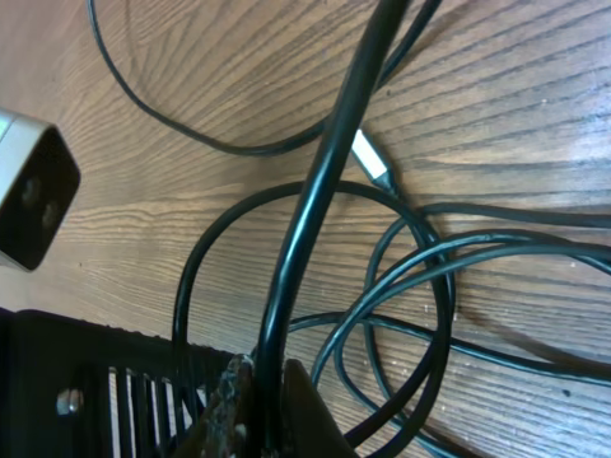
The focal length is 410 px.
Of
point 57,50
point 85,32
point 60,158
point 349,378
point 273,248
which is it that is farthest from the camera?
point 57,50

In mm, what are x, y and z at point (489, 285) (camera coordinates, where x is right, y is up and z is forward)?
(71, -22, 166)

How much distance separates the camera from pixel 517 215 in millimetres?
156

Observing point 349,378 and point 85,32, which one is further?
point 85,32

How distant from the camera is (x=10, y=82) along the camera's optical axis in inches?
24.81

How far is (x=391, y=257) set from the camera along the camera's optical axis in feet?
0.636

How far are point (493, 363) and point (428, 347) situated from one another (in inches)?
0.97

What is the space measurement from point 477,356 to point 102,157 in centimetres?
38.5

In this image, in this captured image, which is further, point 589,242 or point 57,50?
point 57,50

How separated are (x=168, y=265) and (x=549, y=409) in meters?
0.275

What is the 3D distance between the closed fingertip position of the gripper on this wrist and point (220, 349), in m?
0.220

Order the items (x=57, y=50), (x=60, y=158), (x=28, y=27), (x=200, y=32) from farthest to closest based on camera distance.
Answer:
1. (x=28, y=27)
2. (x=57, y=50)
3. (x=200, y=32)
4. (x=60, y=158)

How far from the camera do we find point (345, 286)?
0.214 meters

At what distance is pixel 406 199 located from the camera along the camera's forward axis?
185 millimetres

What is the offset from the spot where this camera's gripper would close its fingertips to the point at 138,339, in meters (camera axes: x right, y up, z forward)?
(-0.042, 0.002, 0.022)

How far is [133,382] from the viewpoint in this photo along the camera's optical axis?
115 millimetres

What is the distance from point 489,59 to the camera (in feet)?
0.510

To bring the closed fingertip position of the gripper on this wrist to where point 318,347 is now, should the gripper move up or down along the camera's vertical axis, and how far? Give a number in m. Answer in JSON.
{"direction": "down", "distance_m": 0.032}

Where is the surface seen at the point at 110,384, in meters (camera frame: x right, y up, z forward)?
(-0.055, -0.044, 0.112)

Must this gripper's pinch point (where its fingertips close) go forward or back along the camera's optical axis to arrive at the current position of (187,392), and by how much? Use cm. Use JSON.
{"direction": "forward", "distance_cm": 2.7}

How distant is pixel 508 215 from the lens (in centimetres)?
15.8

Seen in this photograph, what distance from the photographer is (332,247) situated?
0.216 meters

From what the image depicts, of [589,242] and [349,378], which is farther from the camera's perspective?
[349,378]

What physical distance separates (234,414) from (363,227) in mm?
146

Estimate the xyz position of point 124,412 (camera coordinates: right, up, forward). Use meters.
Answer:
(-0.052, -0.052, 0.114)

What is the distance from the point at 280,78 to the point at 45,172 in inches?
5.41

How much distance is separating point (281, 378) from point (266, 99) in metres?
0.188
